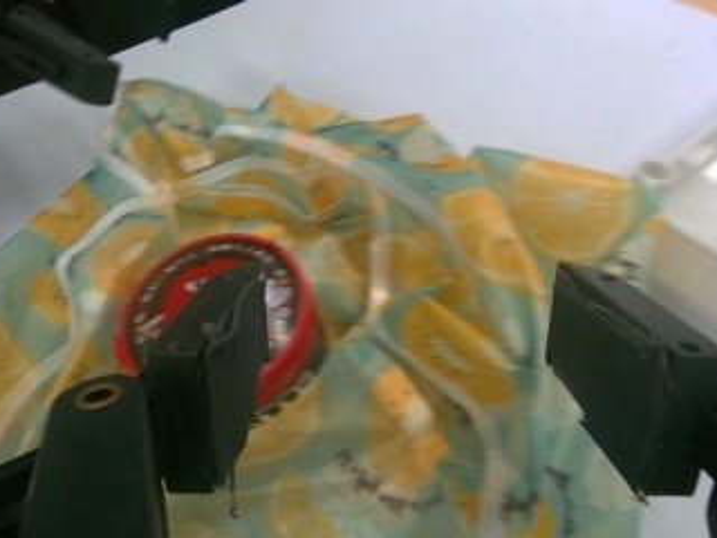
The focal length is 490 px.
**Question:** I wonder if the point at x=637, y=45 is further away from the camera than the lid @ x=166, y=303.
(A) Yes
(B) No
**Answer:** (A) Yes

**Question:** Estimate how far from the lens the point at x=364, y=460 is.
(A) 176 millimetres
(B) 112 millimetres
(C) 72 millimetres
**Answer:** (A) 176 millimetres

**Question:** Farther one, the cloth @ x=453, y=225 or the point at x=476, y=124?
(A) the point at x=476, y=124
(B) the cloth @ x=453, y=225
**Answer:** (A) the point at x=476, y=124

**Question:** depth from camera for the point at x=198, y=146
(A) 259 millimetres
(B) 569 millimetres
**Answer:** (A) 259 millimetres

